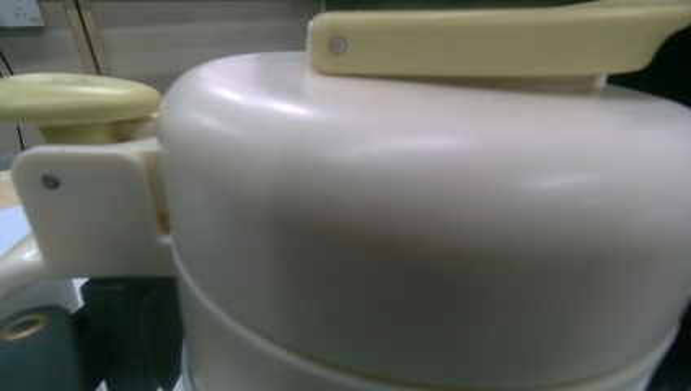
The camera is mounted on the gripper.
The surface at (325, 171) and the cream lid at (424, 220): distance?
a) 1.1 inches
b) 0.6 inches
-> b
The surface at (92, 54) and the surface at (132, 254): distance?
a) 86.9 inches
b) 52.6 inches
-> b
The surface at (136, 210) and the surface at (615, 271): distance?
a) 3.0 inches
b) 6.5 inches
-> a
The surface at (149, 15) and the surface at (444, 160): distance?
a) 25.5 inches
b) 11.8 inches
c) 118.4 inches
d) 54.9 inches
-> d
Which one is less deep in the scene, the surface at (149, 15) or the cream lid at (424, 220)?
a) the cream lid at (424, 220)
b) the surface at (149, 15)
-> a
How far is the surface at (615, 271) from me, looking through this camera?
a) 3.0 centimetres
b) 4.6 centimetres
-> b
